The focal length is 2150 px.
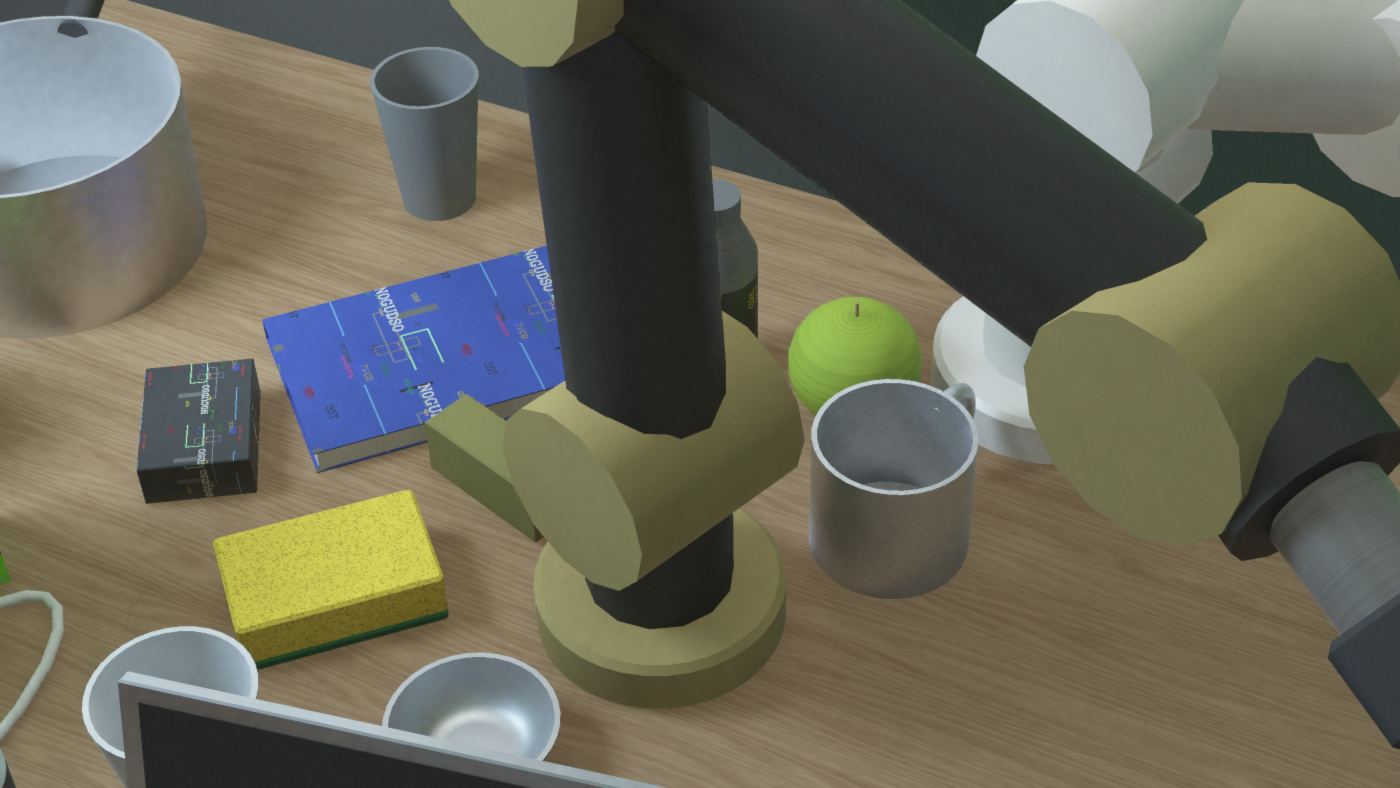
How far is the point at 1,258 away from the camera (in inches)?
52.38

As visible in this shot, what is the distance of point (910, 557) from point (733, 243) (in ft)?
0.71

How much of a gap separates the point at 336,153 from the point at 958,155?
0.77 m

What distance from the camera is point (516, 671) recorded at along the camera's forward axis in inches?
44.77

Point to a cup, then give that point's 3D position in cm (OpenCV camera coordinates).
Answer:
(432, 131), at (-17.4, -17.1, 139.8)

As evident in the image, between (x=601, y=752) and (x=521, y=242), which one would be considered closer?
(x=601, y=752)

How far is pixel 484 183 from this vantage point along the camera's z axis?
1489mm

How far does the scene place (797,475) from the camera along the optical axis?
1.27m

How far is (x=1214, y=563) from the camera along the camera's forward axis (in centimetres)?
121.7

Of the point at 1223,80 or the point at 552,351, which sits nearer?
the point at 1223,80

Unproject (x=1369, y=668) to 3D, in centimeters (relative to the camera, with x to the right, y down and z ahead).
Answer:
(23.2, 9.5, 74.5)

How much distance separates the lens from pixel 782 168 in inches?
102.28

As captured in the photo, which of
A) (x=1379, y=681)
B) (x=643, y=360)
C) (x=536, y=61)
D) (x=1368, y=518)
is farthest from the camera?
(x=643, y=360)

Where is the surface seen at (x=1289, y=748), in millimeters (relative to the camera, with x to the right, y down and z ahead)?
(307, 185, 1120)

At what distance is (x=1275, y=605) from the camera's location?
119.3 centimetres

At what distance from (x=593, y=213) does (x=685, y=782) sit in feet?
1.05

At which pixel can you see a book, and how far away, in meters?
[417,355], 1.334 meters

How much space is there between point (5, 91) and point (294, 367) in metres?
0.33

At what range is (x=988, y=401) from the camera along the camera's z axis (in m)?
1.27
